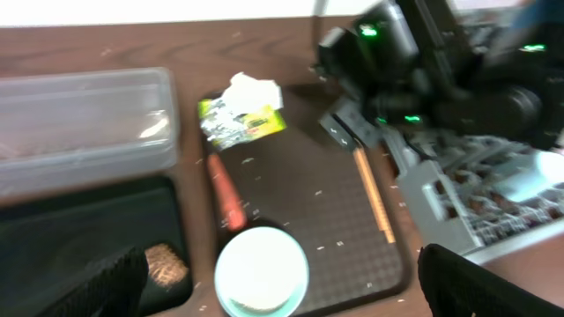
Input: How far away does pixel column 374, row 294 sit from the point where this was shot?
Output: 0.428 metres
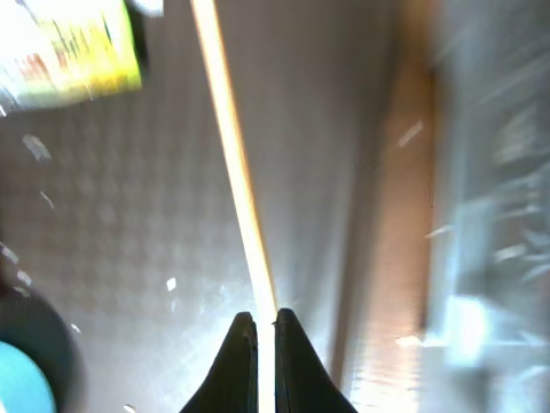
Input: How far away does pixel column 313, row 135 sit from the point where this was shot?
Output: 0.222 metres
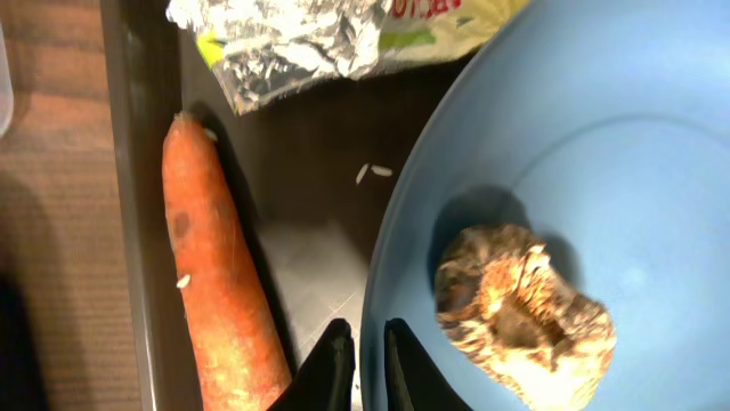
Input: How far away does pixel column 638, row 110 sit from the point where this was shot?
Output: 0.116 metres
